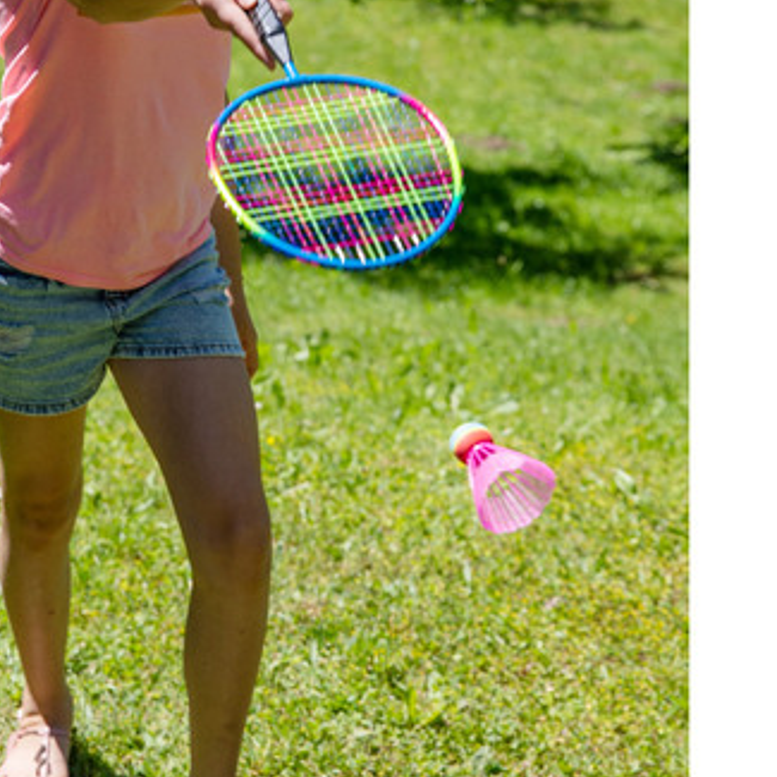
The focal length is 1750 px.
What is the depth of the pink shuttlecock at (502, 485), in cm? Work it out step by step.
Opposite edges: (450, 438), (551, 501)
Actual size ≈ 21.6 cm
Size in the image = sqrt((551 - 450)^2 + (501 - 438)^2) = 119 px
Distance from the camera = focal length * actual size / size in the image = 1750 * 21.6 / 119 = 317.6 cm
